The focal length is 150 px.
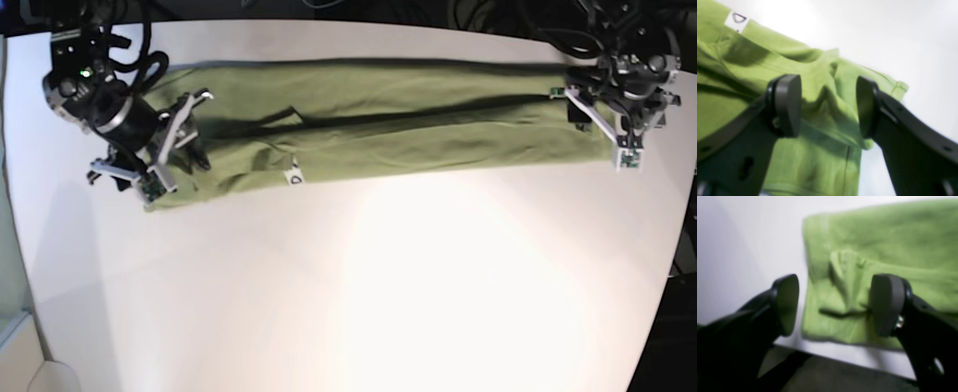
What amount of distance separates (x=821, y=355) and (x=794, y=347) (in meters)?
0.035

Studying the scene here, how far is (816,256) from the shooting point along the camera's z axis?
0.483 ft

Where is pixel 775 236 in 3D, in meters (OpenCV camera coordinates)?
(-0.058, -0.065, 0.170)

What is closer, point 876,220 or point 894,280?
point 894,280

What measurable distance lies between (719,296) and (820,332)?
0.506ft

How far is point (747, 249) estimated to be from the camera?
18.5cm

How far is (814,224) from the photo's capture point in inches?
5.60

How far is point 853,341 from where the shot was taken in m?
0.151

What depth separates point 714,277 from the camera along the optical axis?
20.8cm

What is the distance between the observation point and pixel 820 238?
143 mm

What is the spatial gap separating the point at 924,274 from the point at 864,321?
6.8cm

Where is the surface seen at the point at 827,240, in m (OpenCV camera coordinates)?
(0.000, -0.051, 0.142)

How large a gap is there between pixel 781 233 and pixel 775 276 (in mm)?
49

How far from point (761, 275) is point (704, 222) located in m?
0.110

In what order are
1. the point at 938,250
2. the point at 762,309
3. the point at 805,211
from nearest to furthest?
the point at 762,309 < the point at 938,250 < the point at 805,211

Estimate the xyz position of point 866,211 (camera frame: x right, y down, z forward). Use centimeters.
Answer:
(3.4, -7.1, 12.7)

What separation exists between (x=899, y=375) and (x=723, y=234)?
0.854 ft

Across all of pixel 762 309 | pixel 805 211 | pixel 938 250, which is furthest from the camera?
pixel 805 211

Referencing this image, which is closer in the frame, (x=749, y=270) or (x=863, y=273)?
(x=863, y=273)

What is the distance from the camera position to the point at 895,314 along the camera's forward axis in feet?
0.248

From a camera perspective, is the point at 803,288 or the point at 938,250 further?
the point at 803,288

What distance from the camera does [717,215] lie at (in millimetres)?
194

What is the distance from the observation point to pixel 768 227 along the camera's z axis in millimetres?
172
